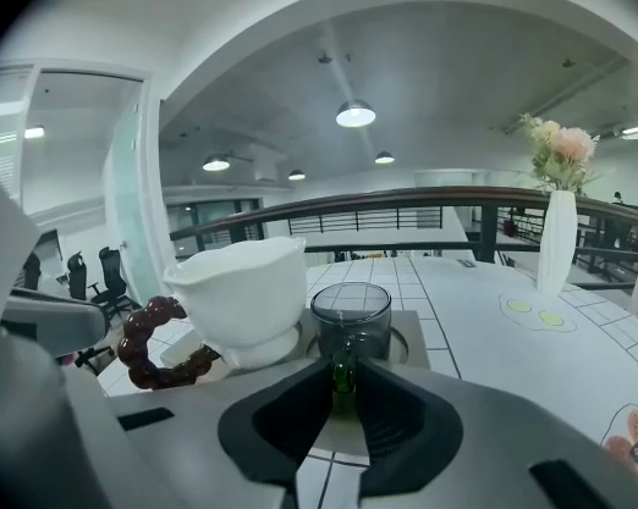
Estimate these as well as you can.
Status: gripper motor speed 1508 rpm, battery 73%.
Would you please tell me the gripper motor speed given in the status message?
1508 rpm
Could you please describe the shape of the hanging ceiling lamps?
Round and dome-like
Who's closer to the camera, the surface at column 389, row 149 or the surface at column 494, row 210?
the surface at column 494, row 210
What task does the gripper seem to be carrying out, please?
The gripper seems to be grasping the dark glass cup by its green handle.
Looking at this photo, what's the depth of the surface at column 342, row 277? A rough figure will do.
approx. 0.5 m
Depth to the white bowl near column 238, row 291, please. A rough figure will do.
approx. 0.1 m
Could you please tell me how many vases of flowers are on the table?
There is one vase of flowers on the table.
